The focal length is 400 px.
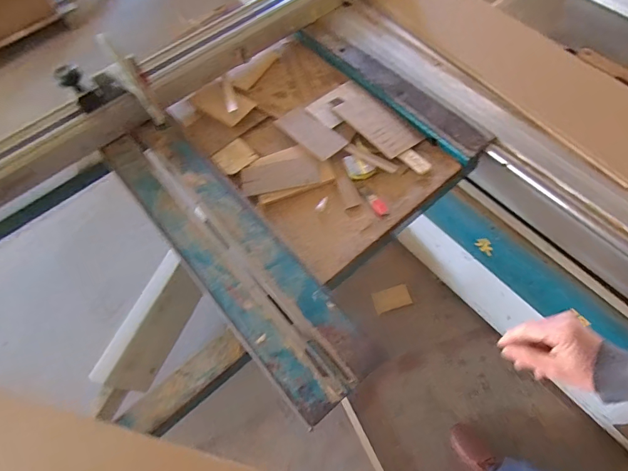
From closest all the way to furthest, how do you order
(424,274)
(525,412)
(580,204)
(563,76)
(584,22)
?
(580,204), (563,76), (584,22), (525,412), (424,274)

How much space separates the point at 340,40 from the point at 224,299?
615 mm

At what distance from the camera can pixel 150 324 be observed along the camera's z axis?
1306 millimetres

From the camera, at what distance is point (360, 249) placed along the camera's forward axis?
69.1 cm

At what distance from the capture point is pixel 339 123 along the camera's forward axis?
79.5cm

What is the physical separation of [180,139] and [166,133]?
0.031 meters

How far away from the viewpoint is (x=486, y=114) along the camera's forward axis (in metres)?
0.735

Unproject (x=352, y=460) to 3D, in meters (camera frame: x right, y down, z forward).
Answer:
(0.125, 0.710, 1.241)

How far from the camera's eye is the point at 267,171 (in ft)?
2.566

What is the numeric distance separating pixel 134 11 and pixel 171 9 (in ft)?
0.708

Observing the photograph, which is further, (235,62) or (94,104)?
(235,62)

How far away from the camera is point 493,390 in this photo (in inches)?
49.52

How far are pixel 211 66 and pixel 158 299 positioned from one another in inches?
30.83

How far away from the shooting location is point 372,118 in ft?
2.584

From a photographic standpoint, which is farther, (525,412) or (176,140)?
(525,412)

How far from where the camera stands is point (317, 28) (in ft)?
2.965

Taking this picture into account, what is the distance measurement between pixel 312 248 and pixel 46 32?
2.411 metres

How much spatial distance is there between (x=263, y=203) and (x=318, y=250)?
0.145 m

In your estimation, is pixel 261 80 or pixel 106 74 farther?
pixel 261 80

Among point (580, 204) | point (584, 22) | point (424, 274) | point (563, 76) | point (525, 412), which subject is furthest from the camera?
point (424, 274)

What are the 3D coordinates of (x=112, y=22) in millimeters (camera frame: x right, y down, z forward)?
(-1126, -1202, 2344)

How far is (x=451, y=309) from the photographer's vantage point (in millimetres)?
1392

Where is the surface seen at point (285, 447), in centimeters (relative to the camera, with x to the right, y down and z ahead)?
(-8.3, 64.9, 122.4)
